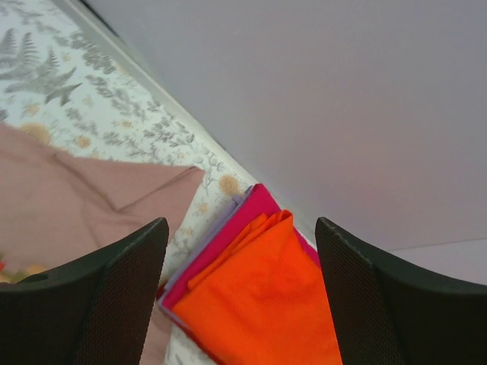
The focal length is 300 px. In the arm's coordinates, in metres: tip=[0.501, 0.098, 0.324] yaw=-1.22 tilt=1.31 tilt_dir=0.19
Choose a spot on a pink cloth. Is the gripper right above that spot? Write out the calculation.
Pink cloth: pixel (261, 201)
Where the gripper would land: (124, 275)
Error right in the image ≈ 0.158 m
Error up in the image ≈ 0.106 m
Image right, in the arm's axes = (cos(yaw), sin(yaw)) = (cos(-1.22), sin(-1.22)) = (0.344, -0.939)
Image up, in the arm's axes = (-sin(yaw), cos(yaw)) = (0.939, 0.344)
Move = error right · image right + error up · image up = 0.158 · (0.344, -0.939) + 0.106 · (0.939, 0.344) = (0.154, -0.112) m
Goal = tip + move = (0.501, 0.098) + (0.154, -0.112) = (0.655, -0.014) m
Length of the move = √(0.154² + (-0.112)²) = 0.190 m
Lined up (within 0.02 m)? 0.190 ≥ 0.02, so no
